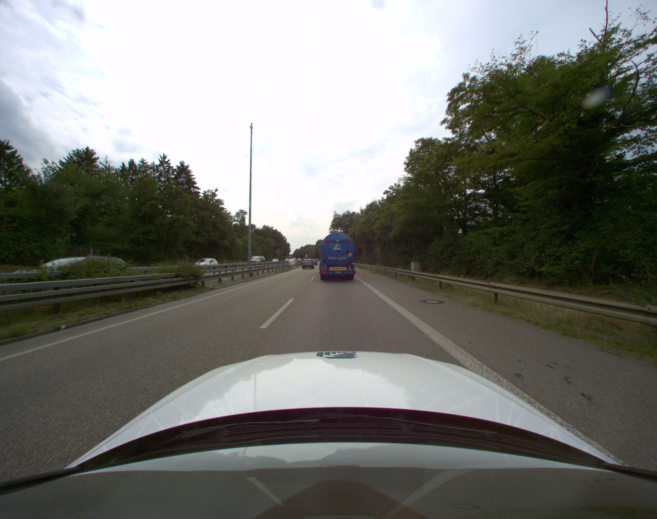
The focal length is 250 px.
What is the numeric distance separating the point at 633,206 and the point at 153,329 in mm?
13698

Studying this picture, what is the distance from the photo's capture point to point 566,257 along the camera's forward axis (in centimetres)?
889

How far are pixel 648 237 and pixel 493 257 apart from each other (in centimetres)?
670

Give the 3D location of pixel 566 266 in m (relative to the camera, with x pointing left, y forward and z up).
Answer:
(-8.57, 9.03, -0.33)

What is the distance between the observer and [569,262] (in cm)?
887

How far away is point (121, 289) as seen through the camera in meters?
7.85

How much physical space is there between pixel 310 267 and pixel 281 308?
3065 centimetres

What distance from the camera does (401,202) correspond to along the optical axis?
63.7 feet

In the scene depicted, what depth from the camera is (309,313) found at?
6965mm

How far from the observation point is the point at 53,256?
2084 centimetres

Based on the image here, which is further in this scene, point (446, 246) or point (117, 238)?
point (117, 238)

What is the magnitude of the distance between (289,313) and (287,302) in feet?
6.10

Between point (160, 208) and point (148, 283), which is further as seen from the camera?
point (160, 208)

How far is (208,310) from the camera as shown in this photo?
752 cm

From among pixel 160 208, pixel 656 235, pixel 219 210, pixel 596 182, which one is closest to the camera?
pixel 656 235

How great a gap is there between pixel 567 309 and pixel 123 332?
1046cm

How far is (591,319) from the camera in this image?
17.5 ft

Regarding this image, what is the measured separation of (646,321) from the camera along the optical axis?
3980 millimetres

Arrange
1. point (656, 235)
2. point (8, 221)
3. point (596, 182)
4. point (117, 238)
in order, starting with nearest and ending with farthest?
point (656, 235)
point (596, 182)
point (8, 221)
point (117, 238)

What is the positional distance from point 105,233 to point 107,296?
34.0 m

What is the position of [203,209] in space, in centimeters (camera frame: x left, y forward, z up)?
(2412, 4588, 894)

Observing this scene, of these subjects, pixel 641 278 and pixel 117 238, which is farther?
pixel 117 238

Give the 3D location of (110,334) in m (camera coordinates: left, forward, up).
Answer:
(4.70, 5.19, -1.59)
